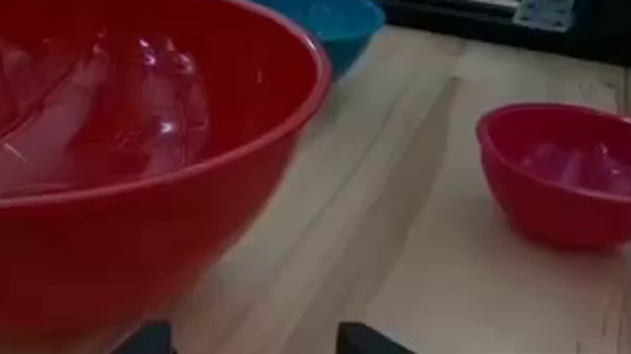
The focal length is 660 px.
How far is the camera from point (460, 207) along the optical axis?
0.428 meters

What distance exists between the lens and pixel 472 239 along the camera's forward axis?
395 millimetres

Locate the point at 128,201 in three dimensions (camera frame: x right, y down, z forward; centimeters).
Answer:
(-5.6, 0.7, 18.9)

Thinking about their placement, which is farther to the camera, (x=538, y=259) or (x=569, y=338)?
(x=538, y=259)

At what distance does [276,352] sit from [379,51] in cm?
45.0

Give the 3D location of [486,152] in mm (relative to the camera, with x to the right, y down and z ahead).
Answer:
(94, -12, 391)

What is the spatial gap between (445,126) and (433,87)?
8.1 centimetres

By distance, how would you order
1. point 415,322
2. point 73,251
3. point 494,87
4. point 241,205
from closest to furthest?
point 73,251 < point 241,205 < point 415,322 < point 494,87

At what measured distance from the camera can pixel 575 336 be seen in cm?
33.0

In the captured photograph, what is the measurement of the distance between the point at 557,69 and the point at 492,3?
0.173 m

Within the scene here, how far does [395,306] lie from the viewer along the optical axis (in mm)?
332

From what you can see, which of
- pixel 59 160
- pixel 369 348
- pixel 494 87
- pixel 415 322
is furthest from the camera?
pixel 494 87

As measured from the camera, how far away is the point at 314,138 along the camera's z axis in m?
0.492

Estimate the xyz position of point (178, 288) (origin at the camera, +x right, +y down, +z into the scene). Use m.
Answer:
(-0.055, 0.045, 0.257)

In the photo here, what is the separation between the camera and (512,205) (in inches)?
15.25

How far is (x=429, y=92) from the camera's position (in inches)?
23.60

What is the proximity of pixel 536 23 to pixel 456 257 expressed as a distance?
1.467 feet

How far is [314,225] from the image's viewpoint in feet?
1.272

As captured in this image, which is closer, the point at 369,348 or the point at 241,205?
the point at 369,348

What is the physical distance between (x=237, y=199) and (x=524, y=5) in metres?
0.661

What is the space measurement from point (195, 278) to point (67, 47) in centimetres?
19.8

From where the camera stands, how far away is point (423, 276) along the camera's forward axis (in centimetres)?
35.8

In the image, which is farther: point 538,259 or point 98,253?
point 538,259
